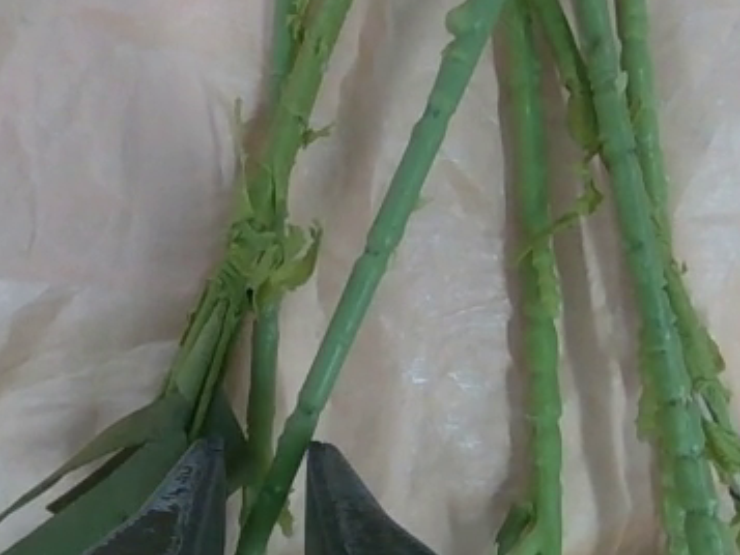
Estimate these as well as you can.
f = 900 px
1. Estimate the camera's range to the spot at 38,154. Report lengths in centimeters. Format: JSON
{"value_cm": 14}
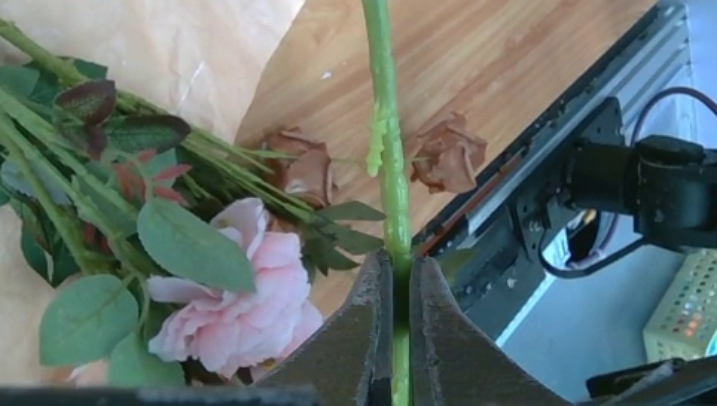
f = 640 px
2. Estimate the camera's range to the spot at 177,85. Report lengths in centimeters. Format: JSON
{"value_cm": 32}
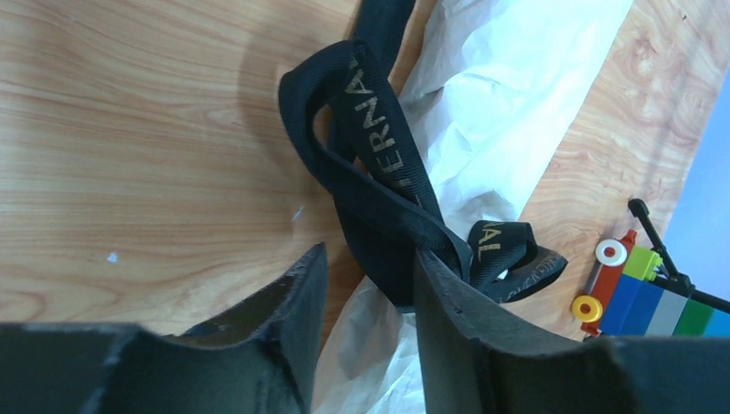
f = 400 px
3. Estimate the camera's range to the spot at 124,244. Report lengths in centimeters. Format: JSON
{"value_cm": 12}
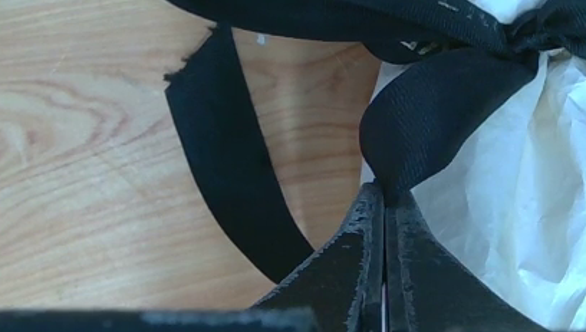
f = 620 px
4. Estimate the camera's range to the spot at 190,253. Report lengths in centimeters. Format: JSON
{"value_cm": 21}
